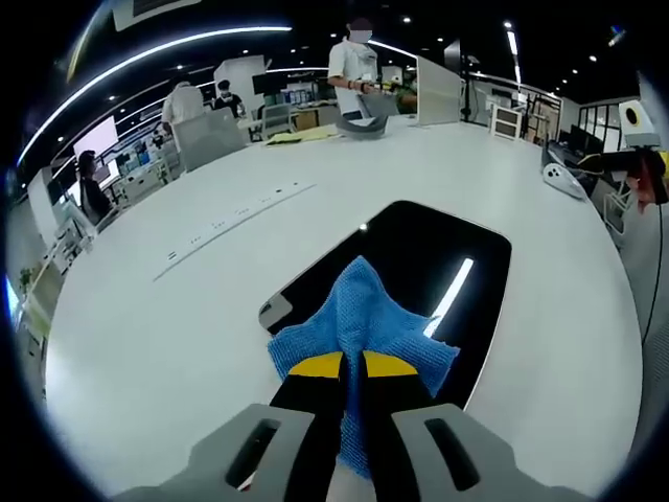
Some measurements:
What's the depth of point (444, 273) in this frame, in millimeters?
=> 177 mm
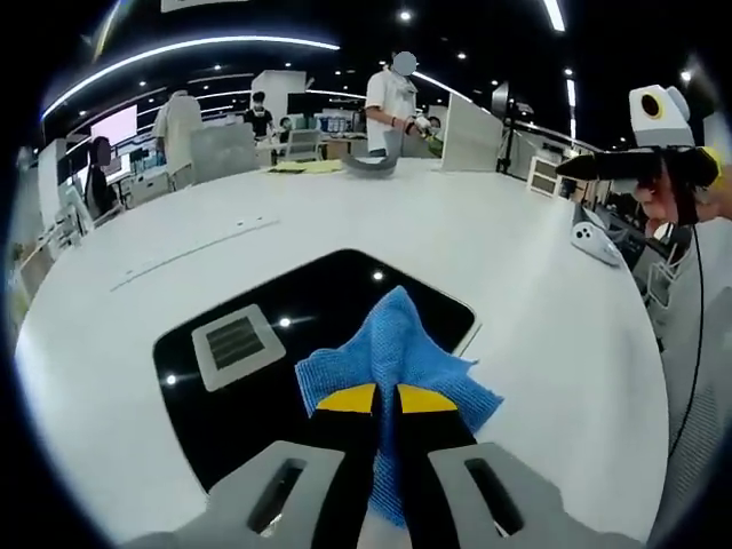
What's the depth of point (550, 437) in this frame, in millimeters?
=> 99 mm
